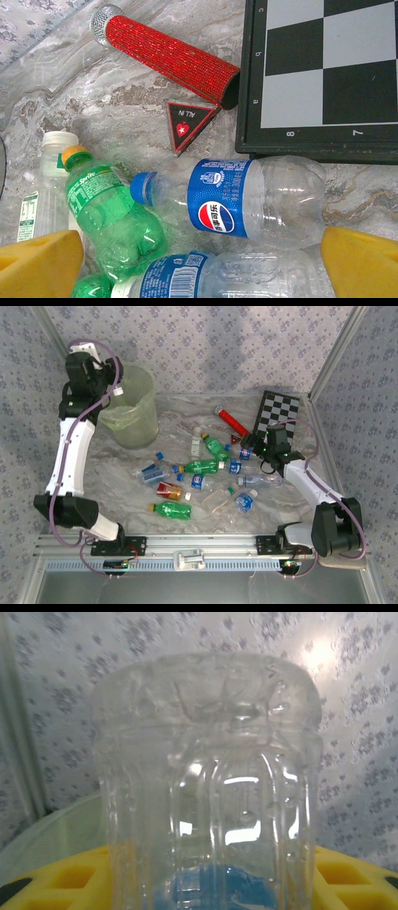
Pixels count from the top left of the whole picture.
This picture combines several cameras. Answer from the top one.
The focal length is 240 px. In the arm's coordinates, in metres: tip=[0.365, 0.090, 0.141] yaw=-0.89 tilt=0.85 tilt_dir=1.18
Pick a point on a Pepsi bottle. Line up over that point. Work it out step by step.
Pepsi bottle: at (248, 198)
Spot straight below the gripper: (255, 231)
Offset right in the image ≈ -0.001 m
Offset up in the image ≈ 0.020 m
Image right, in the arm's axes = (cos(yaw), sin(yaw)) = (cos(-0.89), sin(-0.89)) = (0.629, -0.777)
Image up, in the arm's axes = (-sin(yaw), cos(yaw)) = (0.777, 0.629)
Move = offset right × image right + offset up × image up = -0.001 × (0.629, -0.777) + 0.020 × (0.777, 0.629) = (0.015, 0.013) m
New position = tip + move = (0.365, 0.090) + (0.015, 0.013) = (0.380, 0.103) m
Length of the move = √(0.015² + 0.013²) = 0.01985 m
Already lined up (within 0.02 m)? 0.01985 < 0.02, so yes
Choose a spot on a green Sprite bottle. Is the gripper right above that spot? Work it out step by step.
Green Sprite bottle: at (106, 211)
Spot straight below the gripper: (255, 231)
Offset right in the image ≈ -0.131 m
Offset up in the image ≈ 0.016 m
Image right, in the arm's axes = (cos(yaw), sin(yaw)) = (cos(-0.89), sin(-0.89)) = (0.629, -0.777)
Image up, in the arm's axes = (-sin(yaw), cos(yaw)) = (0.777, 0.629)
Move = offset right × image right + offset up × image up = -0.131 × (0.629, -0.777) + 0.016 × (0.777, 0.629) = (-0.070, 0.112) m
New position = tip + move = (0.365, 0.090) + (-0.070, 0.112) = (0.295, 0.202) m
Length of the move = √((-0.070)² + 0.112²) = 0.132 m
Lined up (within 0.02 m)? 0.132 ≥ 0.02, so no
